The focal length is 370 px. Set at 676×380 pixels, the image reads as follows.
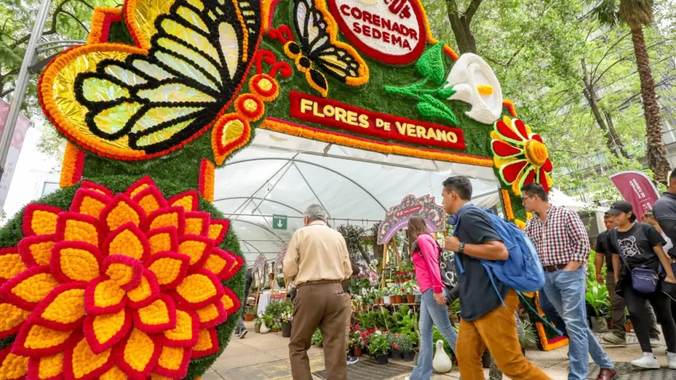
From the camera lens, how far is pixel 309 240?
295 centimetres

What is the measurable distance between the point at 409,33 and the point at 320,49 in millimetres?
1513

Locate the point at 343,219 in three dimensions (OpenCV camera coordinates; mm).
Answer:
(148, 833, 10469)

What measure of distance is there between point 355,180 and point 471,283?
684 centimetres

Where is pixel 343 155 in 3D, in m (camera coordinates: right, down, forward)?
(0.08, -0.49, 5.37)

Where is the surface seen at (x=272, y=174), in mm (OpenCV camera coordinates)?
(-1511, -351, 8633)

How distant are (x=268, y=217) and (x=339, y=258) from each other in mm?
9018

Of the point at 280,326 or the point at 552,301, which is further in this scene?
the point at 280,326

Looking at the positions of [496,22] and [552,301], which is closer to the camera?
[552,301]

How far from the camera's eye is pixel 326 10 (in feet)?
13.5

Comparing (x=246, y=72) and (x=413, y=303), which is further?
(x=413, y=303)

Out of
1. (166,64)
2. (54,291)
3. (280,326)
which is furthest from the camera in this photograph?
(280,326)

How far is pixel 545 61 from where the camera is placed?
905cm

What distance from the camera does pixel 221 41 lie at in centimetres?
325

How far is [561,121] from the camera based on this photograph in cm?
1279

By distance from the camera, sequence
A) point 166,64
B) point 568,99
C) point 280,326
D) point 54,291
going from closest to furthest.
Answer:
point 54,291 → point 166,64 → point 280,326 → point 568,99

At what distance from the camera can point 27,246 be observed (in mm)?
2057

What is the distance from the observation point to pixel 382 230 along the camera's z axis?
6.12m

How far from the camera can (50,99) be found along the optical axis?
245cm

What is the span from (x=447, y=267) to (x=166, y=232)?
319 cm

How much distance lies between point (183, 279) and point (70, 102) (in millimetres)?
1449

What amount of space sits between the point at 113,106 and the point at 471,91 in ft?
13.8

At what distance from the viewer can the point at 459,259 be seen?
2463mm
